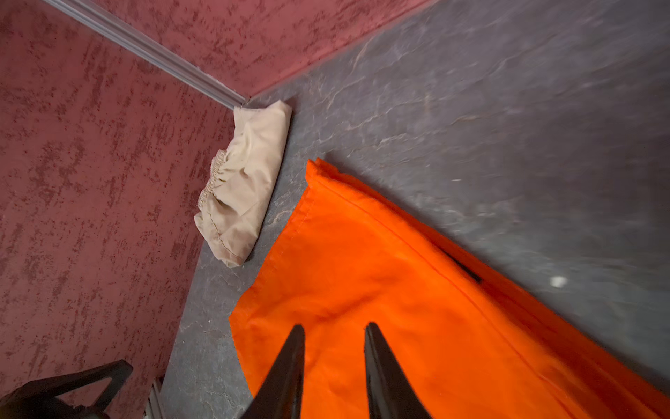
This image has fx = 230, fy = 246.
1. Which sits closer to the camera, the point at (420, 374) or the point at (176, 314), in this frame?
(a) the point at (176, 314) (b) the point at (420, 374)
(b) the point at (420, 374)
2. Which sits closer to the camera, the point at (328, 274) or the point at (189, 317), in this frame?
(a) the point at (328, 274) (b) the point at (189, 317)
(a) the point at (328, 274)
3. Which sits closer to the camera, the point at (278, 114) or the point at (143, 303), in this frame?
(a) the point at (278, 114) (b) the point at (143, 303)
(a) the point at (278, 114)
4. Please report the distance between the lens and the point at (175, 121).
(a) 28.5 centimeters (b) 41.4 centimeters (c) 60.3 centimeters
(c) 60.3 centimeters
